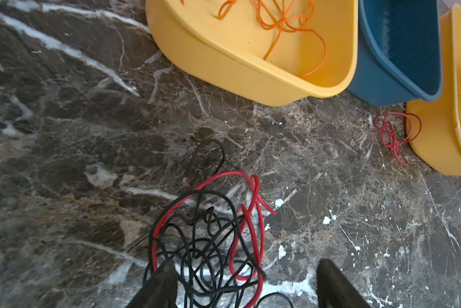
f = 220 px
<question>In gripper-forward terms, how far away is the yellow tray at (457, 143) from the tips? Measure in metres.</question>
<answer>0.188</answer>
<question>Say whether the arm needs to shift left or right to align with the yellow tray at (457, 143).</question>
<answer>right</answer>
